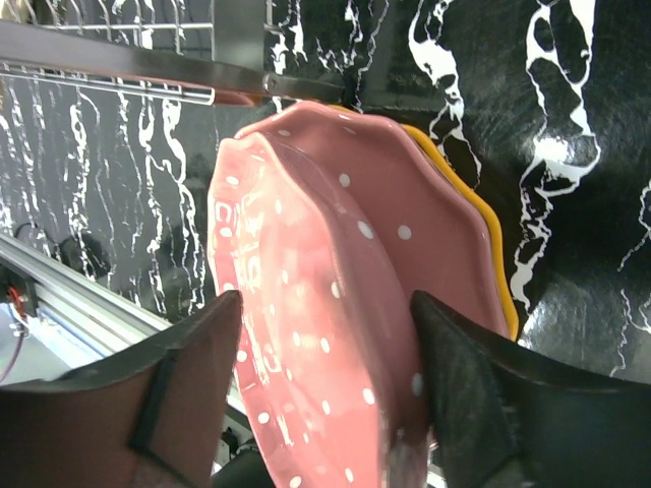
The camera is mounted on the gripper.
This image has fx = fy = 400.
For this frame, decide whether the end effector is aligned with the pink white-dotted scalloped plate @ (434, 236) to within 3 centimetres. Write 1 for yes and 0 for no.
0
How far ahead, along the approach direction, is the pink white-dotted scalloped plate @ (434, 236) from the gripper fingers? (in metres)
Around 0.03 metres.
